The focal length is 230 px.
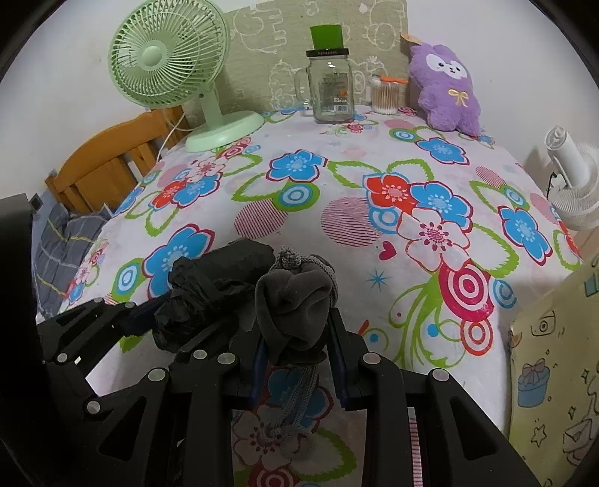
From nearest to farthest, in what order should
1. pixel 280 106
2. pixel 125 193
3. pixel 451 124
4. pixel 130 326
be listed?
pixel 130 326 → pixel 451 124 → pixel 280 106 → pixel 125 193

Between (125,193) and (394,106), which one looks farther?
(125,193)

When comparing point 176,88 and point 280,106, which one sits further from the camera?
point 280,106

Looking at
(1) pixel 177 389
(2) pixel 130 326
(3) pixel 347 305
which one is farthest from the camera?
(3) pixel 347 305

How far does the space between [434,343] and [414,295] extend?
0.04 meters

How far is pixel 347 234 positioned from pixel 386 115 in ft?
1.12

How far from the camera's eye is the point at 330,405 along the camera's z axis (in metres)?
0.11

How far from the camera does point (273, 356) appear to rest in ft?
0.30

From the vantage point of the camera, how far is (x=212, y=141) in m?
0.36

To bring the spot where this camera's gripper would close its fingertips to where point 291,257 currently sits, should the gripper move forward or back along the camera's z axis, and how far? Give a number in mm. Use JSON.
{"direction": "back", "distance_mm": 22}

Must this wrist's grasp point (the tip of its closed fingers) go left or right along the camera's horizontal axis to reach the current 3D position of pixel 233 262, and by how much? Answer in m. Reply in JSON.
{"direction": "left", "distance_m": 0.042}

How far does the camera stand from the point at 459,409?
4.7 cm

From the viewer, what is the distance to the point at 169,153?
0.41m

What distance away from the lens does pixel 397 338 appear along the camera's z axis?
129 millimetres

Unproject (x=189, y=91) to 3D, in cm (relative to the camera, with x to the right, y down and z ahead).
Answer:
(-16.9, -25.9, 26.3)

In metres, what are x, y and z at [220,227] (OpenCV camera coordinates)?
(-0.077, -0.029, 0.219)

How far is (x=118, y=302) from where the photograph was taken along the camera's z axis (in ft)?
0.59

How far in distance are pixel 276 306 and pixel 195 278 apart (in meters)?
0.07

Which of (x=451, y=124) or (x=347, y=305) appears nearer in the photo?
(x=347, y=305)

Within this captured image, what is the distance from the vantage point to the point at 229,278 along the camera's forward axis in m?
0.14

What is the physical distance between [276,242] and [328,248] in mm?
44

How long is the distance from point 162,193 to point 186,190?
0.05m

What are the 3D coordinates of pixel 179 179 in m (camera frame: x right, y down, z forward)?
(-0.184, -0.120, 0.312)

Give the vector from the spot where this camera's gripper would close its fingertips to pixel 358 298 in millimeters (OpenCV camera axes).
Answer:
(40, -8, 21)

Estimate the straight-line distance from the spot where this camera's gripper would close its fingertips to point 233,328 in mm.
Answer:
42

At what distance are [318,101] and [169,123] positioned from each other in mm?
388

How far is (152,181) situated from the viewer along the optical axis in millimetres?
338
